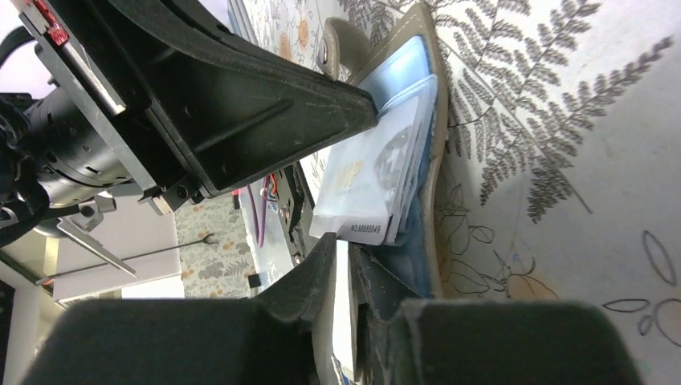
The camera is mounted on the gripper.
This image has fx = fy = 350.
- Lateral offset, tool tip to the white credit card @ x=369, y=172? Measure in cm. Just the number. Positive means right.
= 1.1
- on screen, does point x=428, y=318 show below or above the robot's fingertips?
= below
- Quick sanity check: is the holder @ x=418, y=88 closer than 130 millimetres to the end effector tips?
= yes
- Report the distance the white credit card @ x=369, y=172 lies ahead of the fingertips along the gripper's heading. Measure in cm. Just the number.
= 1.7
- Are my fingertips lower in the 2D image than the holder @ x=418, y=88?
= yes
